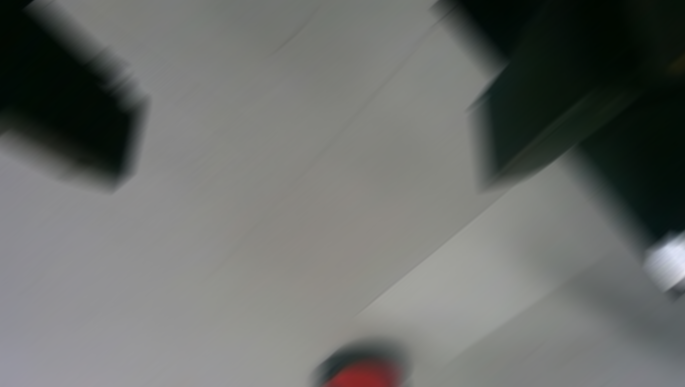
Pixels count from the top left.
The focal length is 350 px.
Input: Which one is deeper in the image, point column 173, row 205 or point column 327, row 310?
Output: Point column 327, row 310.
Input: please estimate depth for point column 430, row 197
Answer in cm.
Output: 21.1 centimetres.
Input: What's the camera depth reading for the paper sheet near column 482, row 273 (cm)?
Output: 24.8 centimetres.
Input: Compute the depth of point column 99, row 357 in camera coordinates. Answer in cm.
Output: 25.2 centimetres.
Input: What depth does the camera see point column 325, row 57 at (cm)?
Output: 16.5 centimetres.
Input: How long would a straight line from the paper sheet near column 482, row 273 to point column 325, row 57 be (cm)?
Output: 18.1 centimetres.
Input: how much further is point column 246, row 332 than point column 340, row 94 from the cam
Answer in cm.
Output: 8.0 centimetres.
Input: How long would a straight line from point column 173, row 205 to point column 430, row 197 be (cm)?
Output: 14.8 centimetres.
